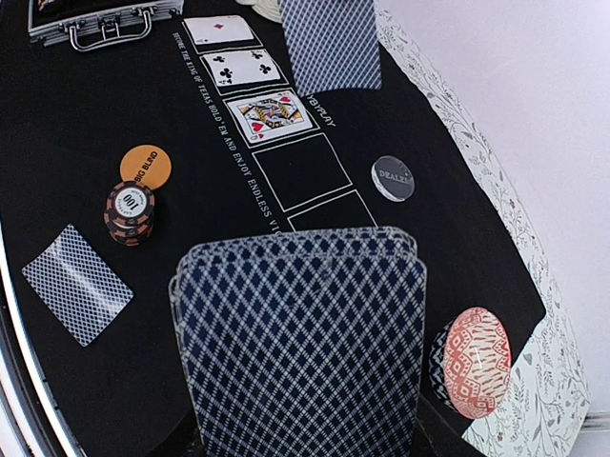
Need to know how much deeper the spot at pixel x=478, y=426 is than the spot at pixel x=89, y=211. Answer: 7.9 centimeters.
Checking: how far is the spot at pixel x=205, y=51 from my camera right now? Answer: 35.1 centimeters.
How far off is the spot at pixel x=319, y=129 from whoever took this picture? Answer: 37.1 centimeters.
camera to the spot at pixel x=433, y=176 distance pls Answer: 42.6 centimeters.
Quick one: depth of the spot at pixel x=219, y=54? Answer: 35.5 centimeters.
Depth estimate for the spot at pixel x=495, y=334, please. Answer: 31.0 centimeters.
